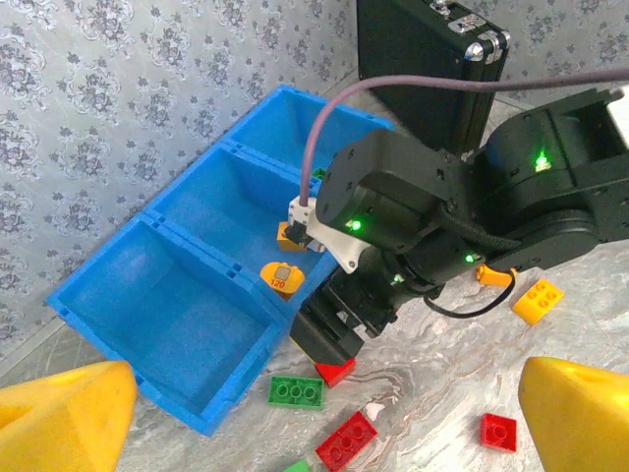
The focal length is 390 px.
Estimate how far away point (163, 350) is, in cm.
51.4
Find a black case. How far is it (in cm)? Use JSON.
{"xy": [431, 49], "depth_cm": 52.0}
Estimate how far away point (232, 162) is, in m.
0.572
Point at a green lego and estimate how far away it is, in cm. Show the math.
Pixel: (298, 391)
Endpoints: (269, 389), (324, 394)
Span in the image = sqrt((324 - 269)^2 + (394 - 389)^2) = 55 px
Real span: about 6.6 cm
Distance = focal length * real span / span in the image = 390 * 6.6 / 55 = 46.8 cm
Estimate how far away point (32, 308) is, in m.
0.547
